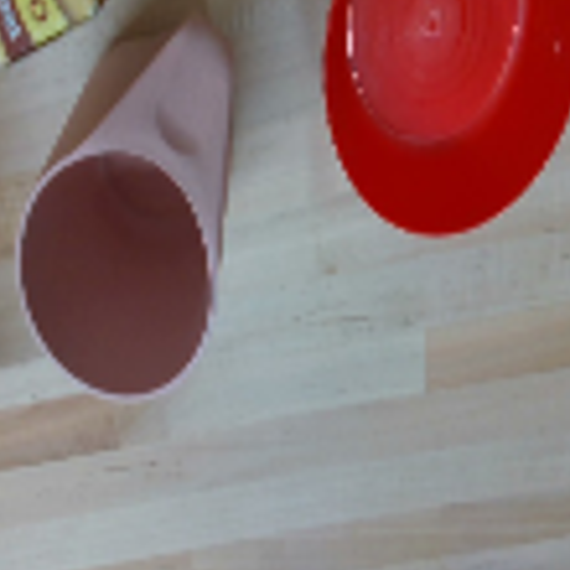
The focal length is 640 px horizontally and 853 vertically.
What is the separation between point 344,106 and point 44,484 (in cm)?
26.8

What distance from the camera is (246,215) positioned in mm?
365

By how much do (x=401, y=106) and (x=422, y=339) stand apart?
4.33 inches

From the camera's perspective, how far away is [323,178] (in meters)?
0.36

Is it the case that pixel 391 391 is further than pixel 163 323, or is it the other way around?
pixel 391 391

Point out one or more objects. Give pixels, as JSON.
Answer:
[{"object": "low red bowl", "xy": [463, 75]}]

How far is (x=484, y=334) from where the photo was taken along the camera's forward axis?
15.30 inches

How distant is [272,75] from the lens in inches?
13.34

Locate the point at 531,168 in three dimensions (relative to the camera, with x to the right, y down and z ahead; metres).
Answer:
(0.122, -0.043, 0.318)

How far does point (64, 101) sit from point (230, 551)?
0.25 m

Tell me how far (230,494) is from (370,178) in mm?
196

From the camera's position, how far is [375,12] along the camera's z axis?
1.080ft

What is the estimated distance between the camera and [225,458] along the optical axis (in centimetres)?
41.9

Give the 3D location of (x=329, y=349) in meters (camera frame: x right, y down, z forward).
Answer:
(0.027, 0.030, 0.394)

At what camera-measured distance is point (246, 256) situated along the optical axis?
0.37 metres

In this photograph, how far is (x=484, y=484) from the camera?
42.6 centimetres
